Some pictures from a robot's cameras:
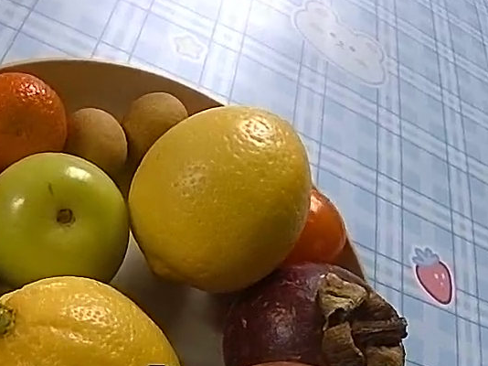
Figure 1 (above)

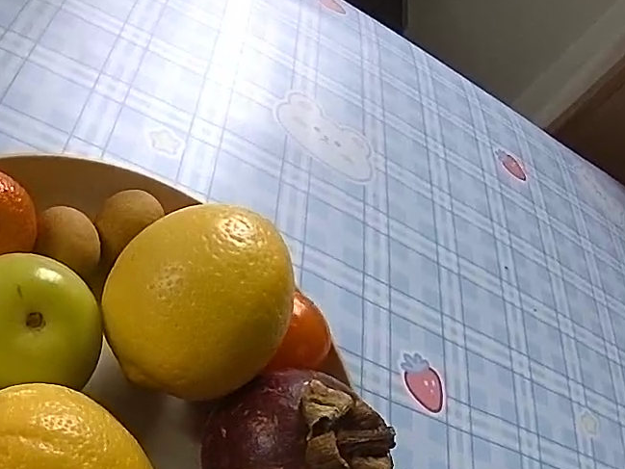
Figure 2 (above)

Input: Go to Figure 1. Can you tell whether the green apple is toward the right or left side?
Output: left
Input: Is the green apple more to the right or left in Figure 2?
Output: left
